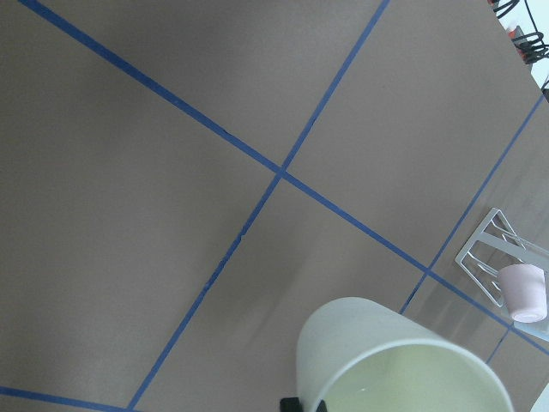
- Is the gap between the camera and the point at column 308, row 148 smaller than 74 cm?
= Yes.
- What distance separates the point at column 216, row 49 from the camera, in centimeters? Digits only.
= 45.7
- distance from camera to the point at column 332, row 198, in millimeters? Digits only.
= 601
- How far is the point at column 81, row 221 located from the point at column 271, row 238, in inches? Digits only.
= 9.7
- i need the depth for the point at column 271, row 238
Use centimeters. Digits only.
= 57.3
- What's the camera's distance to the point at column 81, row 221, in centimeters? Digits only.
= 44.8
